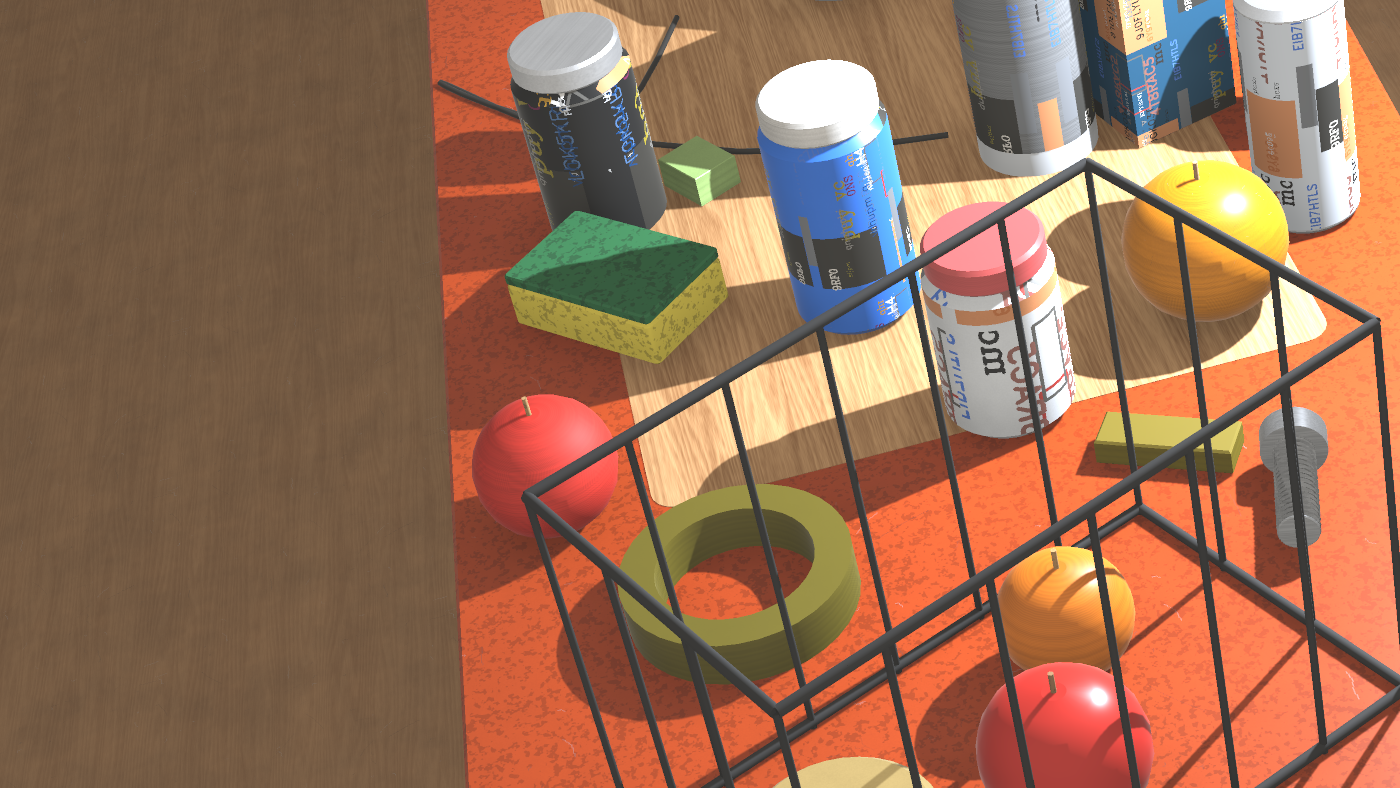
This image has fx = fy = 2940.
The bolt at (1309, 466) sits 1.33 metres from the camera.
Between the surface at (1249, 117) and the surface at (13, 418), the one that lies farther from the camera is the surface at (13, 418).
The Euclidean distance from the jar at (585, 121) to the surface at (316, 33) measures 2.09 metres.
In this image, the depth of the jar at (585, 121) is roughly 1.57 metres.
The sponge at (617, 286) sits 1.54 metres from the camera.
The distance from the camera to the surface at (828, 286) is 1.49 metres.
